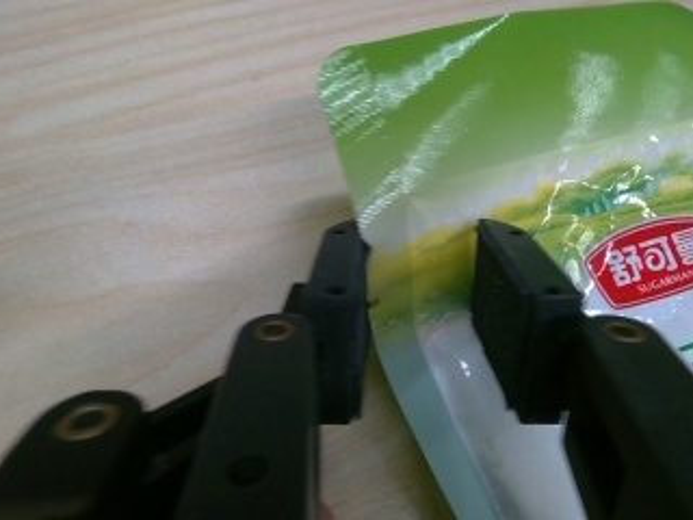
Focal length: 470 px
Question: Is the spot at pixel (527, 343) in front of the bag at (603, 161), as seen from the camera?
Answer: Yes.

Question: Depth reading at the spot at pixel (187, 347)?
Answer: Around 10.9 centimetres.

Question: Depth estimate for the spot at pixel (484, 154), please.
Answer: I'd estimate 10.1 centimetres.

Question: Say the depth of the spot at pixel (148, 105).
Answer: 12.4 centimetres.

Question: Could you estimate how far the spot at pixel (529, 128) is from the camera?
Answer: Estimated at 10.2 centimetres.

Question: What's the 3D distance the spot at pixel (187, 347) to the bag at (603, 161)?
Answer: Best guess: 10.3 centimetres.

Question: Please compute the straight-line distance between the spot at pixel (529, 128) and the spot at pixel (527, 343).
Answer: Straight line: 5.2 centimetres.

